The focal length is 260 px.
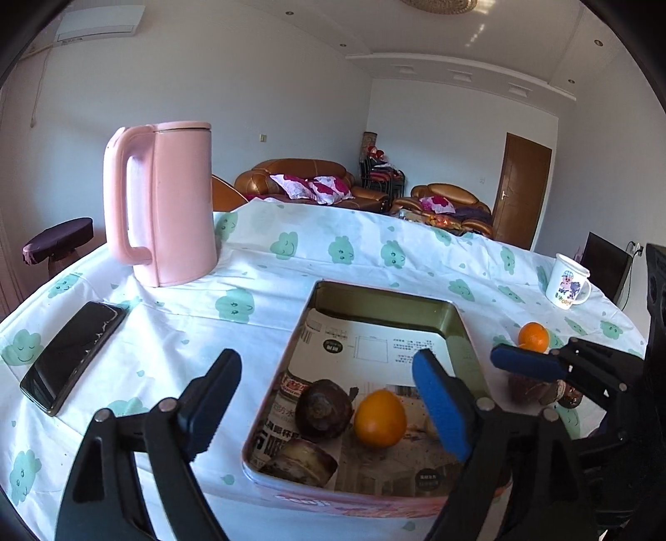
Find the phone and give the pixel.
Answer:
(73, 358)

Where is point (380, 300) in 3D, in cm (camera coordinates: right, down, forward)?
(5.6, 1.6, 26.0)

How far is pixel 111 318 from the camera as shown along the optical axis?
8.02 inches

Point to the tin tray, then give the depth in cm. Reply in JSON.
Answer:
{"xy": [460, 329], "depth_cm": 21.6}

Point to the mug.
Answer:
(567, 287)

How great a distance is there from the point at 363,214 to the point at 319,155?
11.472 ft

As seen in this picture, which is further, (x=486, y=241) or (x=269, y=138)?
(x=269, y=138)

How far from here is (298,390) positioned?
0.181 m

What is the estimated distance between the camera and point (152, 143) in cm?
20.8

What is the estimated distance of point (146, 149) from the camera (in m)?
0.205

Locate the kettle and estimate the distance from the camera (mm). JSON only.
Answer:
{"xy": [167, 204], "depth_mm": 257}

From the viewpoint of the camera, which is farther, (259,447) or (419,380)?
(259,447)

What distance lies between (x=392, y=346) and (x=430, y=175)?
14.867 ft

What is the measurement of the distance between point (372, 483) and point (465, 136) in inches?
188.37

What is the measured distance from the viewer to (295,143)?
2990 mm

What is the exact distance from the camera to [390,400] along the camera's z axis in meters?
0.150

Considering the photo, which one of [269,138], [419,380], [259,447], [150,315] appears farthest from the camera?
[269,138]

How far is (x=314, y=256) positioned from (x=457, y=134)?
452.0cm

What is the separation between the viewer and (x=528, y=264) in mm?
452

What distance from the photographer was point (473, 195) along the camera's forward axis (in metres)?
3.419

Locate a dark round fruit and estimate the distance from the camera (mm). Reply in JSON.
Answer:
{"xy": [325, 410], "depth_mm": 143}

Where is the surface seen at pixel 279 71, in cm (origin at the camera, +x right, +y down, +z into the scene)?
(-56.2, -259.3, 225.3)
